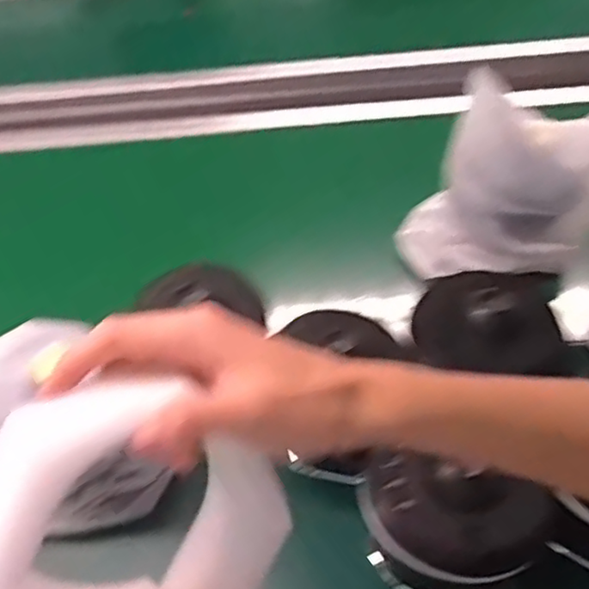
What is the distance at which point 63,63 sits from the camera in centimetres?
162.1

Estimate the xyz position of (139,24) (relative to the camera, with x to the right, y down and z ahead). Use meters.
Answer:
(-0.348, -0.587, 1.521)

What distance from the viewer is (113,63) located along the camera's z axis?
1.59 meters

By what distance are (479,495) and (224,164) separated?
28.70 inches

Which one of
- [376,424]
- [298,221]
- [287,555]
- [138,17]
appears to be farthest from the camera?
[138,17]

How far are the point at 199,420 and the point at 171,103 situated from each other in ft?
3.14

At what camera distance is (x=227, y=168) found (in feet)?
3.48

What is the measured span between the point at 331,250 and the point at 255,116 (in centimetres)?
24.6

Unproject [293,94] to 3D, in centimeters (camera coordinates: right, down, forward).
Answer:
(-0.7, -30.3, 108.0)

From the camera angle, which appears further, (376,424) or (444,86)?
(444,86)

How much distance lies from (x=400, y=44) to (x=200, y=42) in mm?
446

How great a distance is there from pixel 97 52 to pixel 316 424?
59.43 inches

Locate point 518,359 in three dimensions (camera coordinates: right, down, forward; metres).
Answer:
(0.190, 0.060, 0.595)

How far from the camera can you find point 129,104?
1.14 m

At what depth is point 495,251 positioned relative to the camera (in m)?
0.76

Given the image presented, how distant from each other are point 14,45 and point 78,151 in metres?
0.73

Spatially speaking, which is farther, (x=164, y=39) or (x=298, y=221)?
(x=164, y=39)

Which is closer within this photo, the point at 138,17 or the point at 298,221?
the point at 298,221

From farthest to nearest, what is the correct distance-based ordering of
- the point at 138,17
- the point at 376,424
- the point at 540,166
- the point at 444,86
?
the point at 138,17
the point at 444,86
the point at 540,166
the point at 376,424

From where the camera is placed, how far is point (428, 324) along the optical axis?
22.85 inches

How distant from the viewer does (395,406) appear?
314mm

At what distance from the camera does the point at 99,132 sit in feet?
3.65

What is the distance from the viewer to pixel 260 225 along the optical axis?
1.09 metres
